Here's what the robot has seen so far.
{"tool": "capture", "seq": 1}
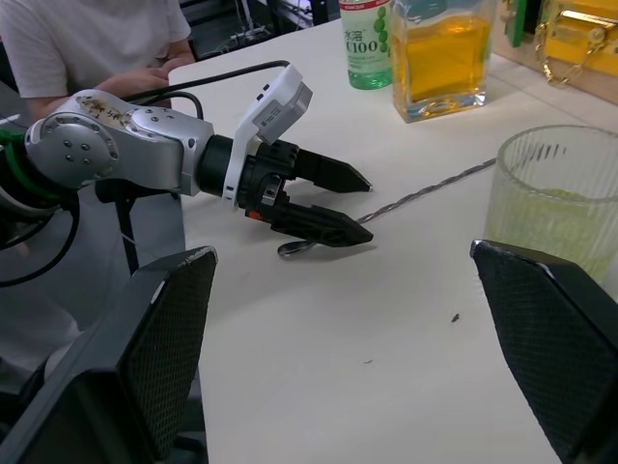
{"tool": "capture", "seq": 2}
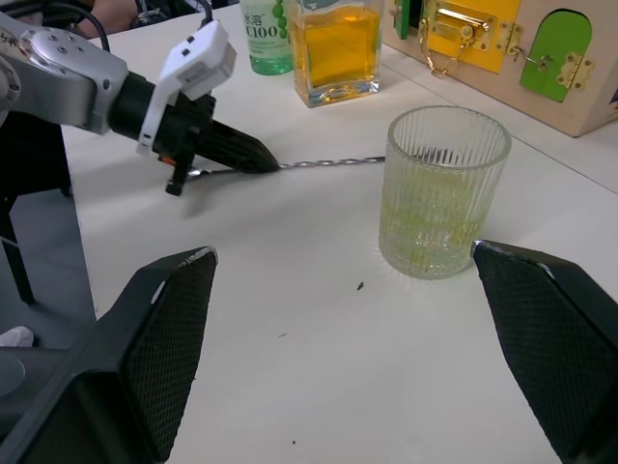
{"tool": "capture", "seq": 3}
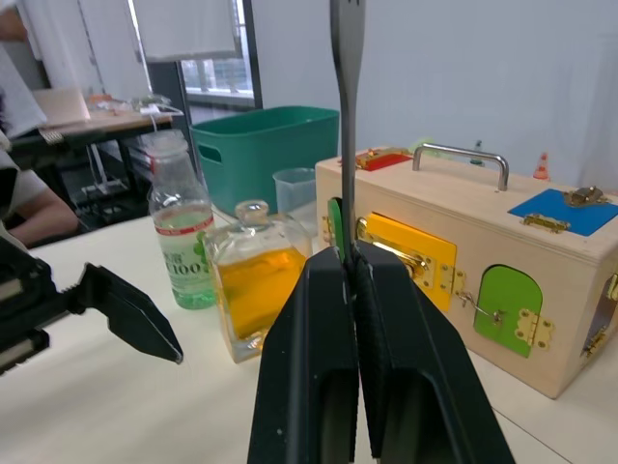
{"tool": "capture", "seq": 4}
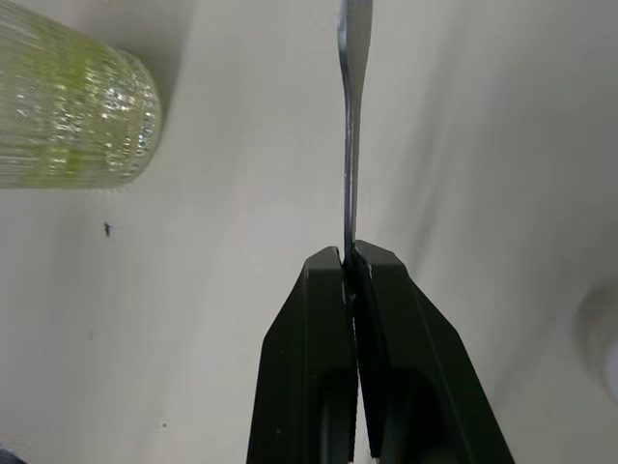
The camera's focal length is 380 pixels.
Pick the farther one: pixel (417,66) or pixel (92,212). Pixel (92,212).
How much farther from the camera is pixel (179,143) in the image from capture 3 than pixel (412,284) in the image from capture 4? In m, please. 0.302 metres.
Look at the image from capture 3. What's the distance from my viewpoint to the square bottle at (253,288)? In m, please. Approx. 0.334 metres.
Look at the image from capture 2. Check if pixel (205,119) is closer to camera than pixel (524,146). Yes.
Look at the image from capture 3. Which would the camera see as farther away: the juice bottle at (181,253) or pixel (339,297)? The juice bottle at (181,253).
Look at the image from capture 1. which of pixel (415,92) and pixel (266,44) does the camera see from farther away Pixel (266,44).
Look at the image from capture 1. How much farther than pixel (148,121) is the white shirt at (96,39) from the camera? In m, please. Approx. 0.610 metres.
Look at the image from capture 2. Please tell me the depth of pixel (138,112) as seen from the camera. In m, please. Approx. 0.281 metres.
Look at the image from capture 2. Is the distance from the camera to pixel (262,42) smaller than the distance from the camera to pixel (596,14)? No.
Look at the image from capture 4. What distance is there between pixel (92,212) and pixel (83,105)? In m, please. Approx. 0.072 metres.
